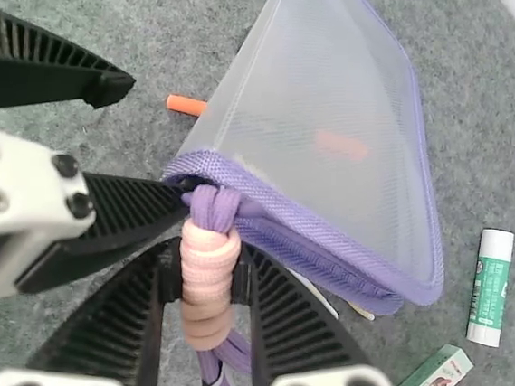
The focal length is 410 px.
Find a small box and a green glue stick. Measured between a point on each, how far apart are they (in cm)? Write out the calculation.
Small box: at (437, 378), depth ≈ 27.8 cm
Green glue stick: at (491, 285), depth ≈ 28.9 cm
Offset across the image ≈ 7.4 cm
Depth offset = 28.9 - 27.8 = 1.1 cm
Total distance = √(offset across the image² + depth offset²) = √(7.4² + 1.1²) = 7.5 cm
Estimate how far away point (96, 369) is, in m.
0.080
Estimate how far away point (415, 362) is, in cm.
29.0
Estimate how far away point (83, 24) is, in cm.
28.1
